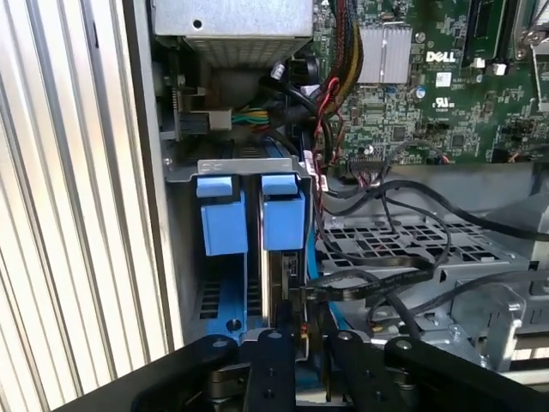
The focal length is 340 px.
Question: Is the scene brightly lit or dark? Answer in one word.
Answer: Bright

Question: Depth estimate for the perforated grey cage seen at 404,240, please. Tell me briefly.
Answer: About 11.9 inches from the camera.

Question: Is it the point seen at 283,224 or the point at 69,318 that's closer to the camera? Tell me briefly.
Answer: Looks like the point seen at 283,224.

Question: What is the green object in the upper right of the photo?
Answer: It is a green circuit board, a Dell computer motherboard.

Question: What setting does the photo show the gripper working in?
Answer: Inside an open desktop computer case

